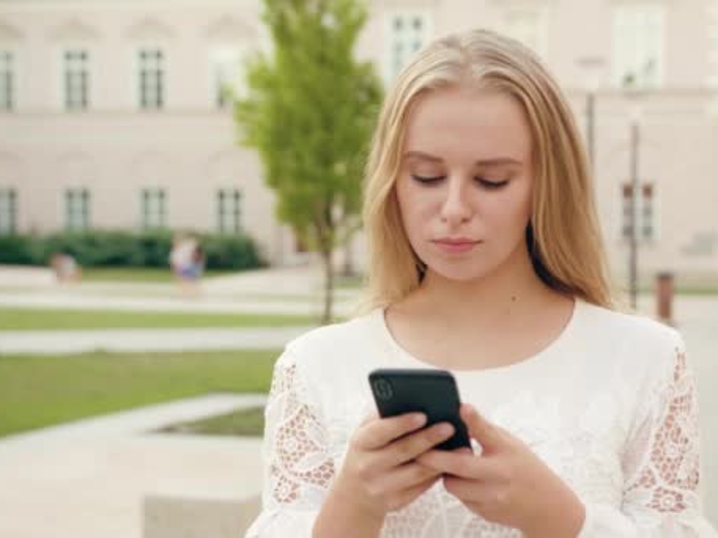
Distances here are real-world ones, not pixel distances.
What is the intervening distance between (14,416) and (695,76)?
27764mm

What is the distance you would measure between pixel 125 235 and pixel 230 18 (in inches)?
323

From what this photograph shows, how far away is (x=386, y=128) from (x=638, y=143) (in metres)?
34.1

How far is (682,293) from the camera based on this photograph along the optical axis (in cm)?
3073

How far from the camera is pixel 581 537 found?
1.99 meters

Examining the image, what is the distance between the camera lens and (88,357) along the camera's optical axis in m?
16.1

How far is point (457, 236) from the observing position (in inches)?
82.0

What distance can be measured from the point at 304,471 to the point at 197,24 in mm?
38948

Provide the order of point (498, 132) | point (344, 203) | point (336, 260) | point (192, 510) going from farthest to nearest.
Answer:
1. point (336, 260)
2. point (344, 203)
3. point (192, 510)
4. point (498, 132)

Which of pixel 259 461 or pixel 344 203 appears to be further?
pixel 344 203

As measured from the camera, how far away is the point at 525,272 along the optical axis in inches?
89.4

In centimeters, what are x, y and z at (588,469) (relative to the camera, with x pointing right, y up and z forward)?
(41, -36, 207)

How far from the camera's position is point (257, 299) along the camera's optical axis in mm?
27668

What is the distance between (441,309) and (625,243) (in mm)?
34042

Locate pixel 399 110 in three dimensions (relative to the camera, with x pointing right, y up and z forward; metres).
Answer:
(0.07, 0.29, 2.12)

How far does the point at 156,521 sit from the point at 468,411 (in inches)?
171

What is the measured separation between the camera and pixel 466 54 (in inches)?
83.4

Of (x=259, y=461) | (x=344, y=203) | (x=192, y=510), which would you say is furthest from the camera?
(x=344, y=203)

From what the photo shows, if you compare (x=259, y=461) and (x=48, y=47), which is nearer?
(x=259, y=461)

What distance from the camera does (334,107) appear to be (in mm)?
19701

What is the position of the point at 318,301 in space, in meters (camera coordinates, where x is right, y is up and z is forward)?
(-0.94, -0.76, 27.48)

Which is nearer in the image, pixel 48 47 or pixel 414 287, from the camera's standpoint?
pixel 414 287

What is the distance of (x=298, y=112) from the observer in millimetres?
19386
